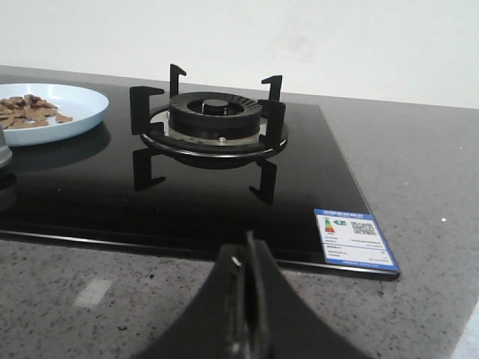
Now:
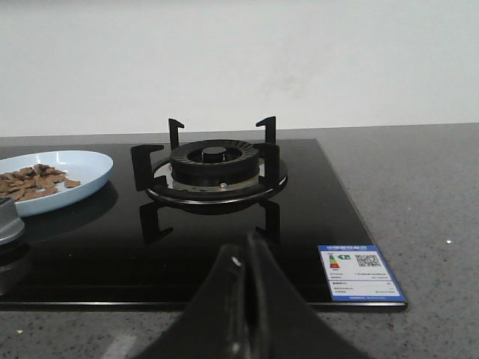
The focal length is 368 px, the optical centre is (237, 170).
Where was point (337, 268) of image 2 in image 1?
[333, 232]
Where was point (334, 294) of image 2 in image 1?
[327, 256]
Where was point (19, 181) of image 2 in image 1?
[7, 109]
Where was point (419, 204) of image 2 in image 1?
[417, 181]
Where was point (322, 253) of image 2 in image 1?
[318, 216]
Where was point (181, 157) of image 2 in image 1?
[181, 105]
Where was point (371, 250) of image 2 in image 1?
[367, 219]
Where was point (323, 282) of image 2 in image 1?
[317, 244]
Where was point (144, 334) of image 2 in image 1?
[132, 276]
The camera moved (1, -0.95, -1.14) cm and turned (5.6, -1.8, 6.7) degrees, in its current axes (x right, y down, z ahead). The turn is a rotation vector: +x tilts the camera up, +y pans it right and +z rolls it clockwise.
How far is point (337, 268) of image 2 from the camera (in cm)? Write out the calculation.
Match in image 1: (333, 232)
Lens distortion: small
Corrected for the turn = (333, 232) rotated by (-5.6, 1.8, -6.7) degrees = (356, 258)
Shift in x = 356 − 337 = 19 px
Pixels from centre = 356 − 237 = 119 px
Depth = (focal length × move right − pixels from centre × move ahead) / shift = (368 × 1 − 119 × (-1.14)) / 19 = (368 − (-135.66)) / 19 = 503.66 / 19 = 26.5 cm
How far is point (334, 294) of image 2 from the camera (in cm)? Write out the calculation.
Match in image 1: (327, 256)
Lens distortion: small
Corrected for the turn = (327, 256) rotated by (-5.6, 1.8, -6.7) degrees = (354, 283)
Shift in x = 354 − 334 = 20 px
Pixels from centre = 354 − 237 = 117 px
Depth = (focal length × move right − pixels from centre × move ahead) / shift = (368 × 1 − 117 × (-1.14)) / 20 = (368 − (-133.38)) / 20 = 501.38 / 20 = 25.1 cm
